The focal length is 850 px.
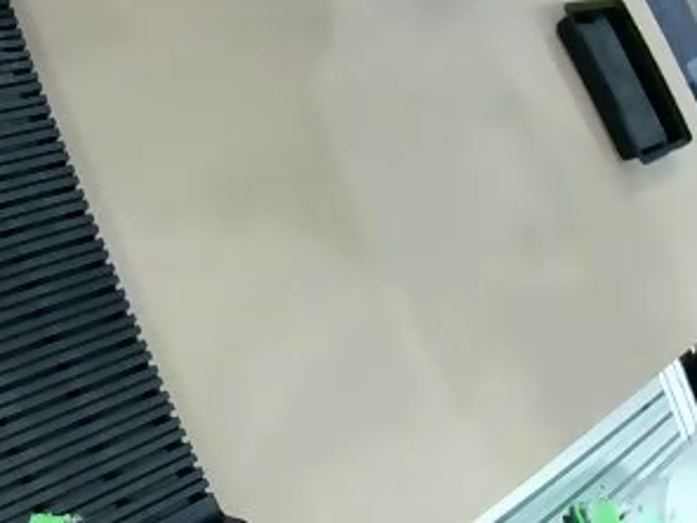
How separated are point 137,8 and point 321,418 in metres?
0.309

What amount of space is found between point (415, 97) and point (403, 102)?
0.016 meters

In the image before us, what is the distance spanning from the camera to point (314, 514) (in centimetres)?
52.6

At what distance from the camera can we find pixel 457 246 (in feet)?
2.240

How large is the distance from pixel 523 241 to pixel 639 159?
21.8cm

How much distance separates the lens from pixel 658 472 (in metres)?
0.996

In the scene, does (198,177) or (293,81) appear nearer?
(198,177)

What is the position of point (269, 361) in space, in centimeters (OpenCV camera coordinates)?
(-5.0, 6.4, 54.3)

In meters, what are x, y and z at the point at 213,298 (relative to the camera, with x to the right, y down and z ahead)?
(-0.085, 0.023, 0.534)

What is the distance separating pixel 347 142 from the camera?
0.648 metres

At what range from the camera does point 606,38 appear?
925mm

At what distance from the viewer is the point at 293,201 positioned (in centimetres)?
59.7

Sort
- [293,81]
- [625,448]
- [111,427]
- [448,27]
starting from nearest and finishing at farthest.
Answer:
[111,427] < [293,81] < [448,27] < [625,448]

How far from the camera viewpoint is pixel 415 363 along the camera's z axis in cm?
61.8

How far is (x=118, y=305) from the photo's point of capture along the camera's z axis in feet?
1.537

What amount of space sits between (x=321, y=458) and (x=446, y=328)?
0.517ft

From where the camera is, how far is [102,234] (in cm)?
50.1

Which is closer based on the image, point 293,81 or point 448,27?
point 293,81

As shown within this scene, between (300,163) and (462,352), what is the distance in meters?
0.189

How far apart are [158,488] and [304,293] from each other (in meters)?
0.182

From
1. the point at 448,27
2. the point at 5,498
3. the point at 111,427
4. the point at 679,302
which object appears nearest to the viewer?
the point at 5,498

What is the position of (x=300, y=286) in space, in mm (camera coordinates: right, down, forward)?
(-33, 17, 578)

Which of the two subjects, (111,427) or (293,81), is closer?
(111,427)
